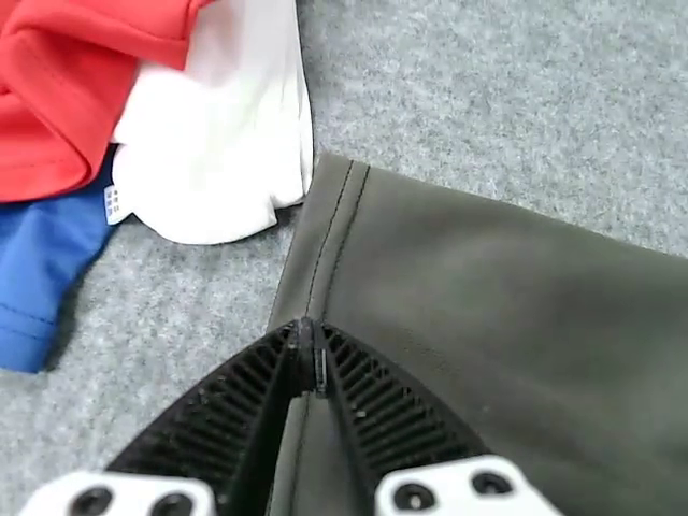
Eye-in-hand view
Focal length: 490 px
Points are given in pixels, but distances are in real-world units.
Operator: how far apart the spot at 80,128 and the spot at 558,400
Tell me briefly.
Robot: About 17.3 cm, straight-line.
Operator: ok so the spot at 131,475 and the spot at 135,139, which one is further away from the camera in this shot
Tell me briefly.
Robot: Looks like the spot at 135,139.
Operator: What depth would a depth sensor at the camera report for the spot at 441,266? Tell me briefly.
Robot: About 16.7 cm from the camera.
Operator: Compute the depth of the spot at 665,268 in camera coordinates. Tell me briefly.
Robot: Its depth is about 17.7 cm.
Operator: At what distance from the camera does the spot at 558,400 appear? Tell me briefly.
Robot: About 15.4 cm from the camera.
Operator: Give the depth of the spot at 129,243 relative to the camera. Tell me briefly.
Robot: Roughly 17.9 cm from the viewpoint.
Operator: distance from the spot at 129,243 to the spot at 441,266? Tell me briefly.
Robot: Roughly 11.2 cm.
